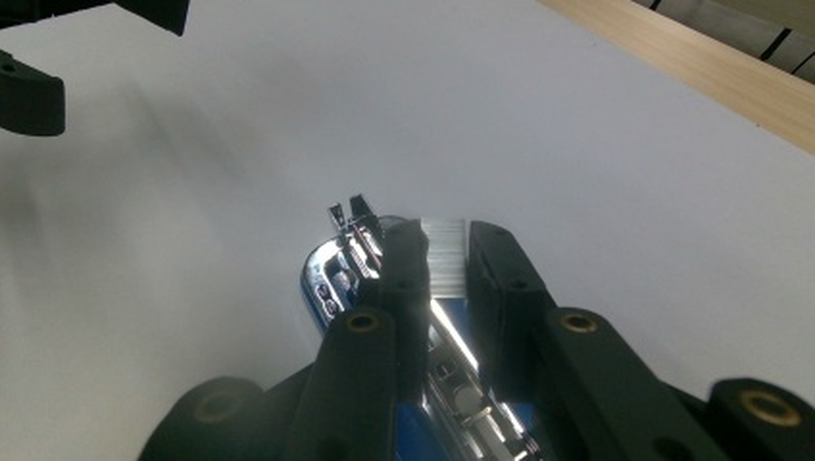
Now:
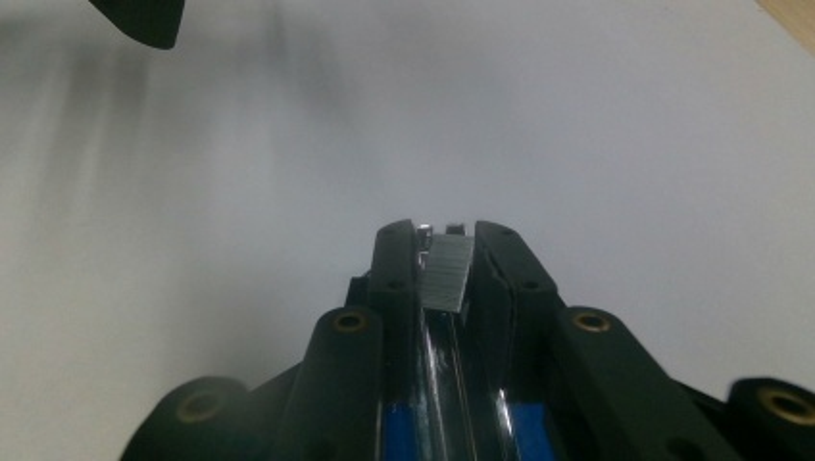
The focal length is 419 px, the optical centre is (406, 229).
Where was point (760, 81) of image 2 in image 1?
[532, 40]
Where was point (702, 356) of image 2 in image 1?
[555, 228]
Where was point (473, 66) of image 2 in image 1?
[328, 90]
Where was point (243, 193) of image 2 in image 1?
[177, 249]
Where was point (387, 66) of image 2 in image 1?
[258, 112]
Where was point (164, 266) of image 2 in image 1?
[132, 329]
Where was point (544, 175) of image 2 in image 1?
[411, 151]
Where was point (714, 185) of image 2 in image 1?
[526, 118]
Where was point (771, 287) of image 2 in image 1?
[581, 169]
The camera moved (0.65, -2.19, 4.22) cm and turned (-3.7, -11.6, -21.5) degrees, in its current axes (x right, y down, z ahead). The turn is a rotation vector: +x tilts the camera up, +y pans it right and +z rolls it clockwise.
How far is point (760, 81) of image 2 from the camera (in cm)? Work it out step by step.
Match in image 1: (532, 40)
Lens distortion: small
Without the rotation = (532, 40) rotated by (3.7, 11.6, 21.5) degrees = (713, 70)
Parallax in x = 713 − 760 = -47 px
Pixels from centre = 713 − 406 = 307 px
Depth = (focal length × move right − pixels from centre × move ahead) ÷ parallax = (419 × 0.65 − 307 × 4.22) ÷ (-47) = (272.35 − 1295.54) ÷ (-47) = -1023.19 ÷ (-47) = 21.8 cm
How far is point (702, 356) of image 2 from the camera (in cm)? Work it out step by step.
Match in image 1: (555, 228)
Lens distortion: small
Without the rotation = (555, 228) rotated by (3.7, 11.6, 21.5) degrees = (651, 277)
Parallax in y = 277 − 356 = -79 px
Pixels from centre = 277 − 229 = 48 px
Depth = (focal length × move down − pixels from centre × move ahead) ÷ parallax = (419 × (-2.19) − 48 × 4.22) ÷ (-79) = (-917.61 − 202.56) ÷ (-79) = -1120.17 ÷ (-79) = 14.2 cm
